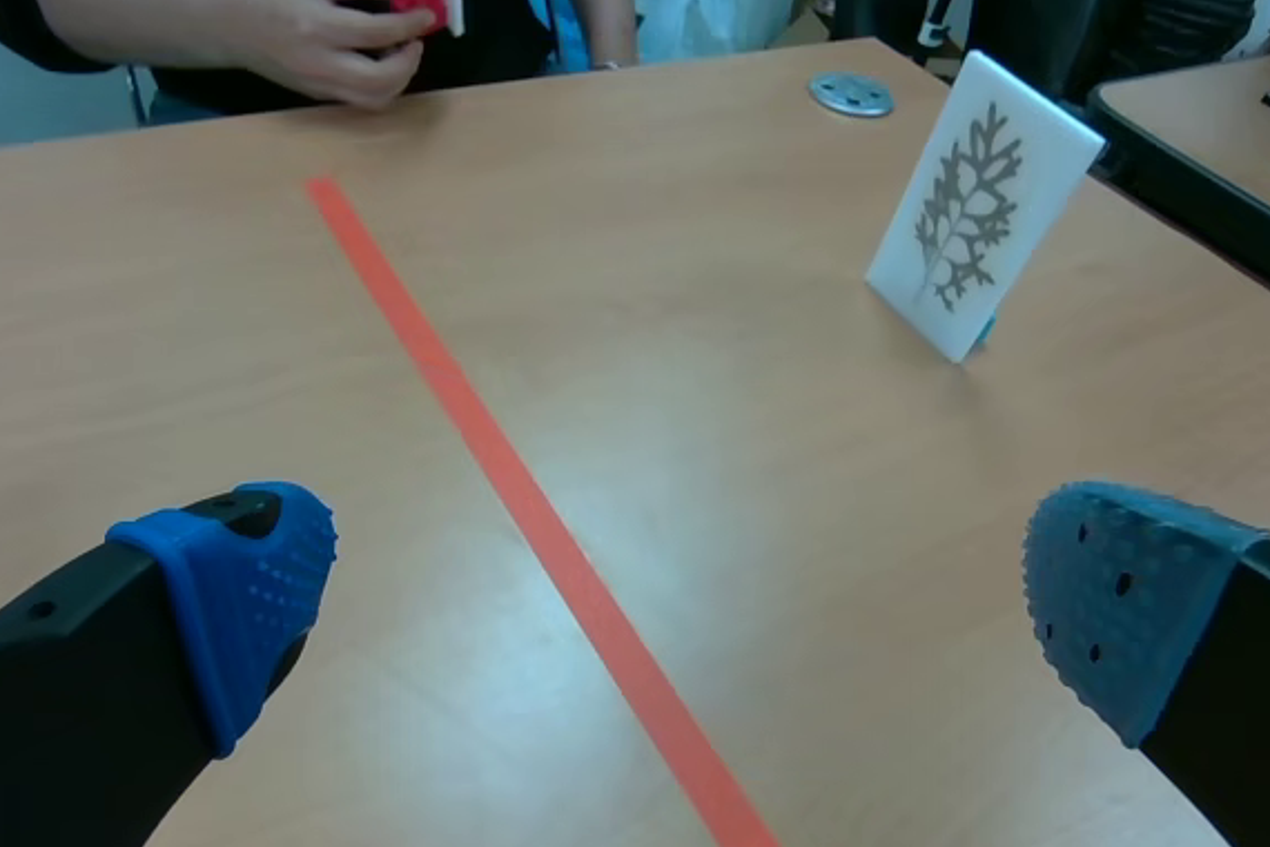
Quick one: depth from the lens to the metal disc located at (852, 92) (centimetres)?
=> The metal disc located at (852, 92) sits about 72.8 cm away.
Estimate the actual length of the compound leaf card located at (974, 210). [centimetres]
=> I'd put the compound leaf card located at (974, 210) at 14.6 cm.
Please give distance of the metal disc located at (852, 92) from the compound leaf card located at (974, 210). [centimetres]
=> Roughly 30.5 cm.
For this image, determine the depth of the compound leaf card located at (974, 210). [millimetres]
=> Depth: 478 mm.
